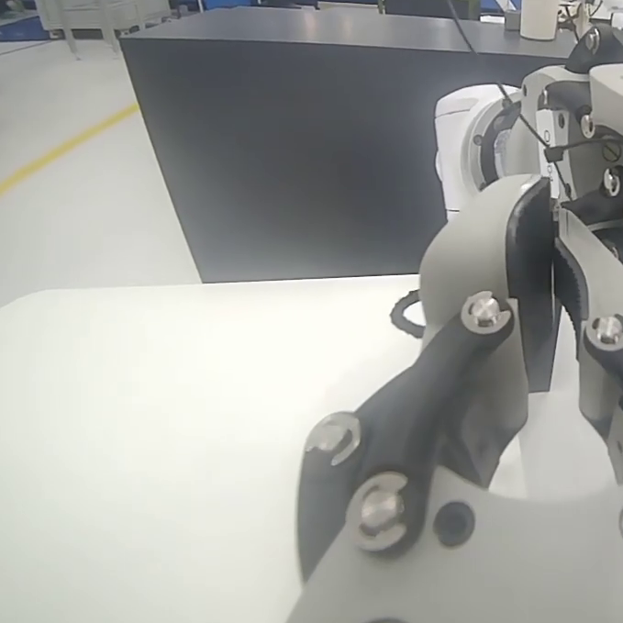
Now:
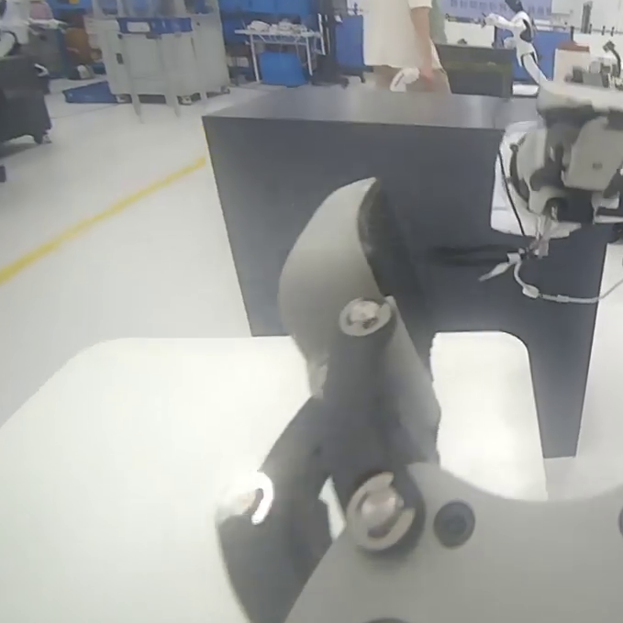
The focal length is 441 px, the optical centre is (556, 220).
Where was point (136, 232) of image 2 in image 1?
[79, 178]
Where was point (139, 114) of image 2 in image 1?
[74, 50]
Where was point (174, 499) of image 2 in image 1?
[113, 461]
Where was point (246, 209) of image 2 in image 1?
[181, 145]
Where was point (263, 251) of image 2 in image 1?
[206, 192]
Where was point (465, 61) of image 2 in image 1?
out of view
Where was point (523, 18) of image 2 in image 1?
out of view
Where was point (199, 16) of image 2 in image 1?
out of view
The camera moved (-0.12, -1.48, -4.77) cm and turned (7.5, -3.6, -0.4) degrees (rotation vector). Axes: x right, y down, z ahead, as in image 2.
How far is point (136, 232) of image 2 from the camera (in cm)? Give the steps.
Same point in image 1: (79, 178)
Lens distortion: too large to triangulate
Depth ≈ 219.6 cm
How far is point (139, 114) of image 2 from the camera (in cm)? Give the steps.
Same point in image 1: (74, 50)
Lens distortion: too large to triangulate
Depth ≈ 429.6 cm
